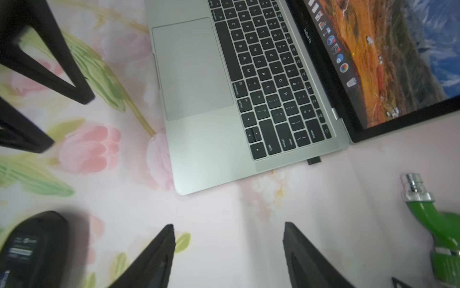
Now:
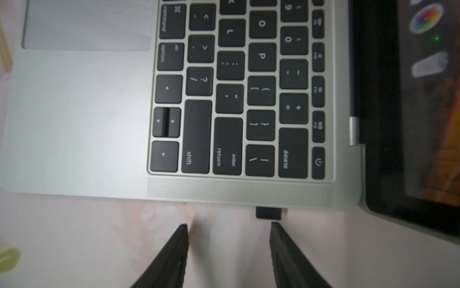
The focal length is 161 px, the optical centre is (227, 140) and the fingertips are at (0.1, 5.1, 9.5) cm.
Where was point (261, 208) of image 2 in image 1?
[310, 159]
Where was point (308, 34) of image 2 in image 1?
[301, 79]
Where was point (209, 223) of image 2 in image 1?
[287, 178]
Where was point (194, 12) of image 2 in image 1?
[249, 82]
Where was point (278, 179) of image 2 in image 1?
[313, 143]
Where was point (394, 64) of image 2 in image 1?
[339, 83]
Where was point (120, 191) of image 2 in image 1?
[242, 174]
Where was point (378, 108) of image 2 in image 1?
[341, 101]
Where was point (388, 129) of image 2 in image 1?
[347, 108]
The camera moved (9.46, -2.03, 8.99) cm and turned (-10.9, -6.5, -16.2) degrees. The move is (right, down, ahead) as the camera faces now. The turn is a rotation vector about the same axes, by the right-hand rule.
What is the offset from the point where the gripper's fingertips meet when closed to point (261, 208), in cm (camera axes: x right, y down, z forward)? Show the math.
Match in image 1: (310, 159)
Lens distortion: small
Corrected for the turn = (310, 159) rotated by (10.9, 6.5, 16.2) degrees = (328, 155)
Parallax in x = 328 - 261 = 67 px
Pixels from centre = 328 - 227 = 101 px
Depth = (focal length * move right - pixels from centre * move ahead) / parallax = (161 * 9.46 - 101 * 8.99) / 67 = (1523.06 - 907.99) / 67 = 615.07 / 67 = 9.2 cm
Right of the camera ≈ 1.9 cm
Down from the camera ≈ 3.6 cm
From the fingertips = (right, down, depth) - fingertips = (1.9, 3.6, 9.2) - (0.1, 5.1, 9.5) = (1.8, -1.5, -0.3) cm
Would the fingertips close on that exact spot? maybe
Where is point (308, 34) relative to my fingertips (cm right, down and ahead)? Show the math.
Match in image 1: (301, 79)
Lens distortion: small, but non-square pixels can throw off triangulation
Depth ≈ 9.4 cm
Right of the camera ≈ 4.7 cm
Down from the camera ≈ -5.8 cm
From the fingertips = (right, down, depth) - fingertips = (4.7, -5.8, 9.4) - (0.1, 5.1, 9.5) = (4.6, -10.9, -0.1) cm
Would the fingertips close on that exact spot? no
